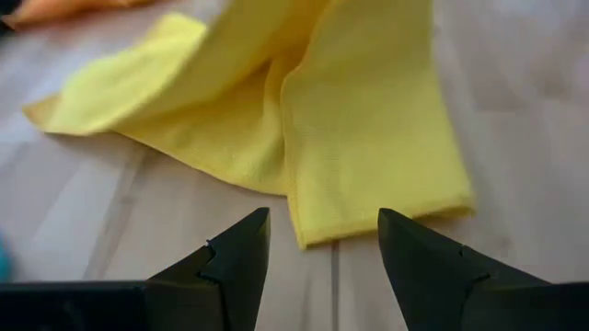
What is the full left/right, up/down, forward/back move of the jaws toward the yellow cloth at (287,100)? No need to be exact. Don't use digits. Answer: Two centimetres left; three centimetres up; nine centimetres forward
